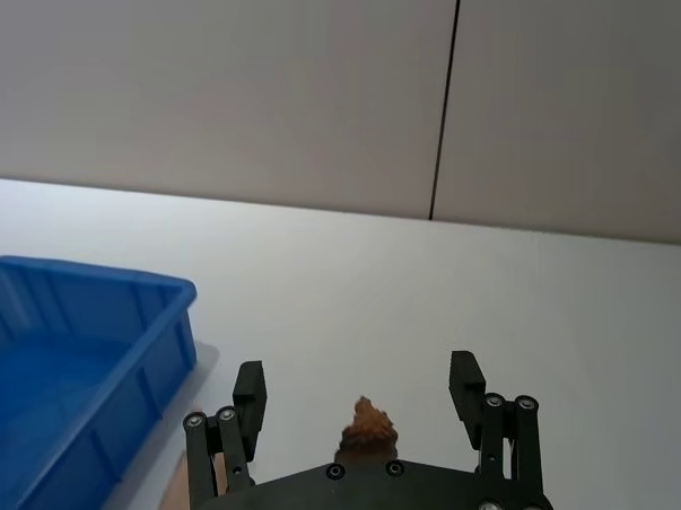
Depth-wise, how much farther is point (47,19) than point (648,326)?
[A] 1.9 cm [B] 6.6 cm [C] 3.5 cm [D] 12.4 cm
D
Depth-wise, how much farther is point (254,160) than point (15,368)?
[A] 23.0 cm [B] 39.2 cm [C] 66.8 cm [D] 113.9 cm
A
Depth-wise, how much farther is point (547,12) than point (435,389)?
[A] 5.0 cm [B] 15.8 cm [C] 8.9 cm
C
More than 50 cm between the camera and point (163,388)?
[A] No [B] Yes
A
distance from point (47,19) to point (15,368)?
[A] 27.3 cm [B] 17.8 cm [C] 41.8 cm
C
